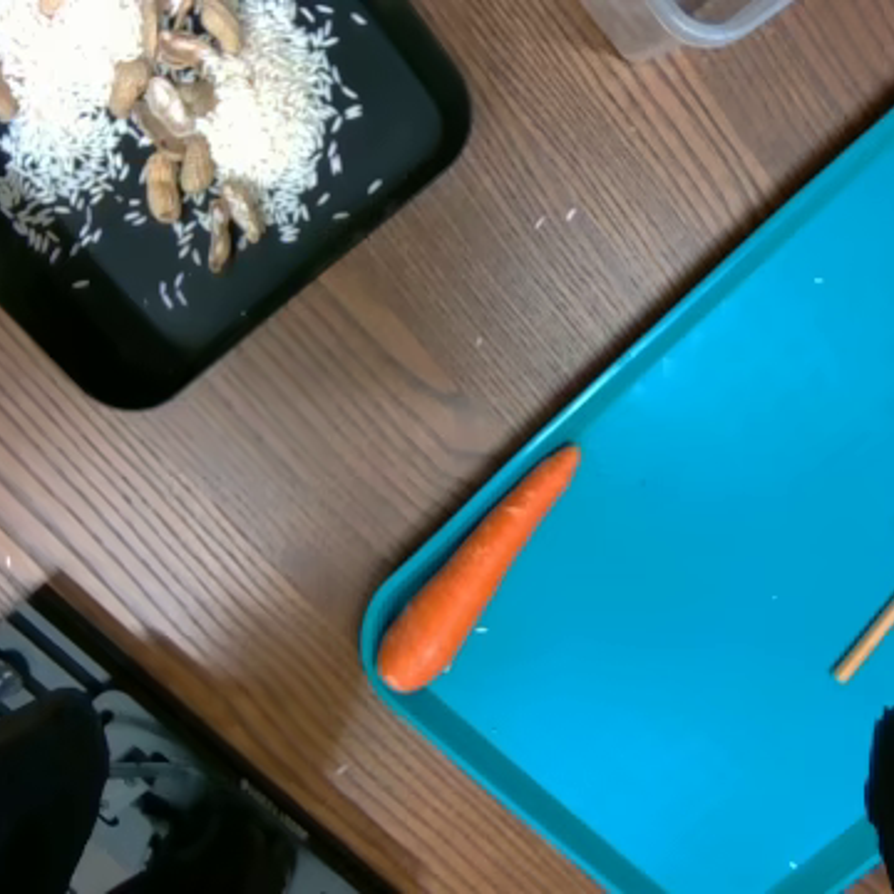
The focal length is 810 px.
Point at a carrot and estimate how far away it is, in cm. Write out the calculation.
Location: (423, 641)
Endpoints: (387, 685), (576, 448)
Size in the image = √((576 − 387)² + (685 − 448)²) = 303 px
True size ≈ 13.6 cm
Distance = focal length × true size ÷ size in the image = 810 × 13.6 ÷ 303 = 36.4 cm
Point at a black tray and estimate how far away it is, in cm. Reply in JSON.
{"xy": [125, 343], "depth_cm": 34.1}
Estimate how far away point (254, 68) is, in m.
0.306
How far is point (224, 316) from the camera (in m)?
0.341
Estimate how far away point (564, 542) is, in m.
0.379
